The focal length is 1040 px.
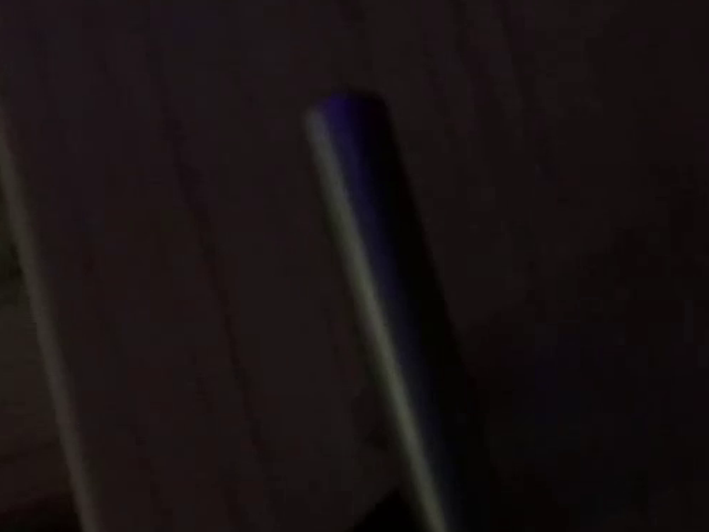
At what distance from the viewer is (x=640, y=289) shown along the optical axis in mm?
174

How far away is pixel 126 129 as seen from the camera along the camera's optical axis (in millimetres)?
182

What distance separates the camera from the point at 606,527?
0.529 ft

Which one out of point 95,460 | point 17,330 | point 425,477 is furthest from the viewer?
point 17,330

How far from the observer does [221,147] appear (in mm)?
181

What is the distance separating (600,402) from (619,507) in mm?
18

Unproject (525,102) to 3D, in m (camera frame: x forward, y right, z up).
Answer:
(0.184, 0.030, 0.029)

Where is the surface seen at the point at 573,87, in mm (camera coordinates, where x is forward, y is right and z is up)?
(185, 39, 32)

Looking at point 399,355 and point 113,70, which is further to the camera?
point 113,70

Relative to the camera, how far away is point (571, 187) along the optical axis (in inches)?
7.06

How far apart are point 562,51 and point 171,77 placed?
6.8 centimetres

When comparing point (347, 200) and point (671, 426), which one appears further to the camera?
point (671, 426)

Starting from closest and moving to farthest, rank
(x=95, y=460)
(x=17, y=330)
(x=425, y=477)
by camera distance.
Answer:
1. (x=425, y=477)
2. (x=95, y=460)
3. (x=17, y=330)

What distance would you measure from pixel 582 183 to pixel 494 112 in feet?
0.065

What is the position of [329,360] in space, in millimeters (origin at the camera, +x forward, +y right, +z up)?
(174, -4, -16)

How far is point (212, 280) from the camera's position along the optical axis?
174mm

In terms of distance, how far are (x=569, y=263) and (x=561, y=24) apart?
0.045m

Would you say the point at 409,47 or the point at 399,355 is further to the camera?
the point at 409,47

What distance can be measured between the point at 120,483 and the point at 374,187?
6.3cm

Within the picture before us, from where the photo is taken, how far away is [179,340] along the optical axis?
171mm

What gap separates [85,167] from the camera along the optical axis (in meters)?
0.180

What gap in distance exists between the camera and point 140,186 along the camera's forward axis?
179mm
